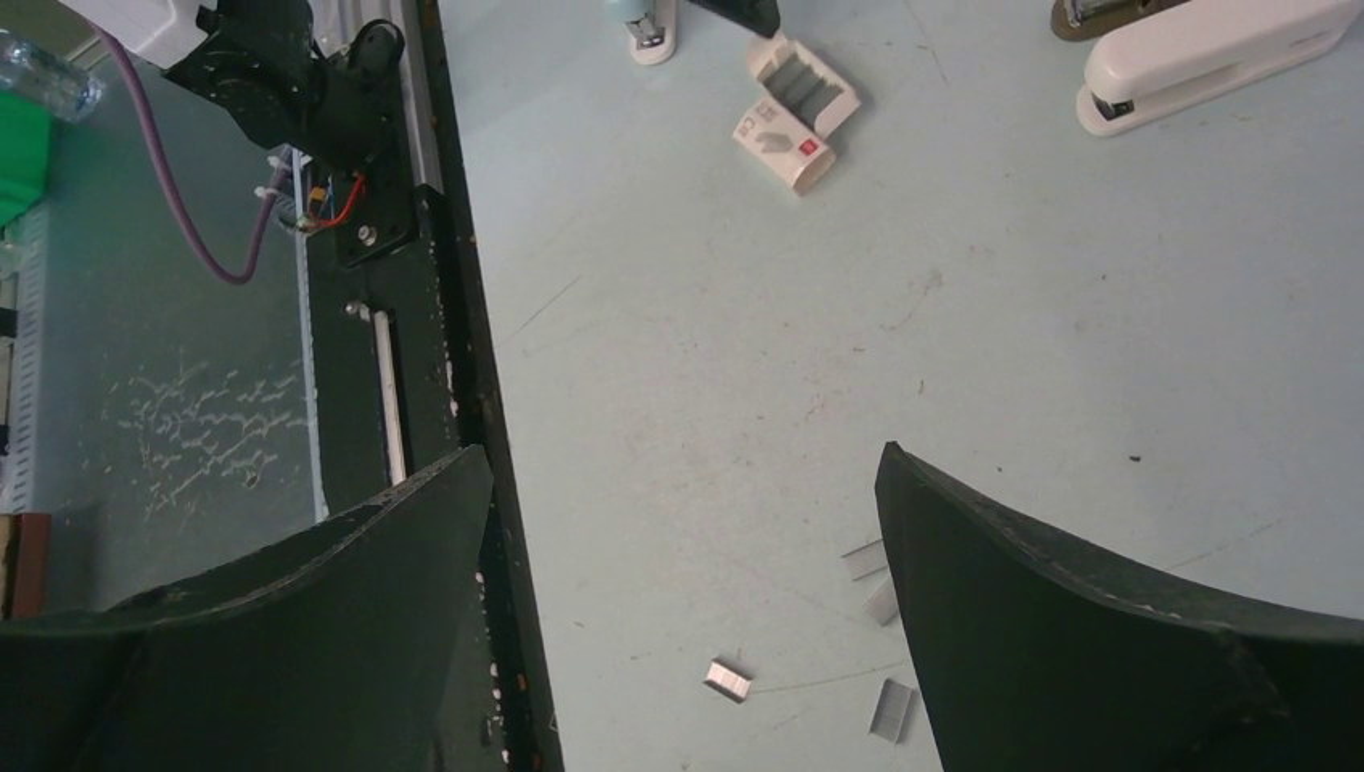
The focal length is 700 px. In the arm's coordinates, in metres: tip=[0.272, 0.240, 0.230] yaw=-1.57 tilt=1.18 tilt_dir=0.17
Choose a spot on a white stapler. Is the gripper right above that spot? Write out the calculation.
White stapler: pixel (1200, 49)
Where the gripper would land: (843, 521)
Gap right in the picture ≈ 0.169 m
Gap up in the picture ≈ 0.190 m
Picture right, in the arm's axes = (cos(yaw), sin(yaw)) = (cos(-1.57), sin(-1.57)) = (0.001, -1.000)
Picture up, in the arm's axes = (-sin(yaw), cos(yaw)) = (1.000, 0.001)
Move = gap right × picture right + gap up × picture up = 0.169 × (0.001, -1.000) + 0.190 × (1.000, 0.001) = (0.190, -0.169) m
New position = tip + move = (0.272, 0.240) + (0.190, -0.169) = (0.462, 0.071) m
Length of the move = √(0.190² + (-0.169)²) = 0.254 m
Lined up (within 0.02 m)? 0.254 ≥ 0.02, so no
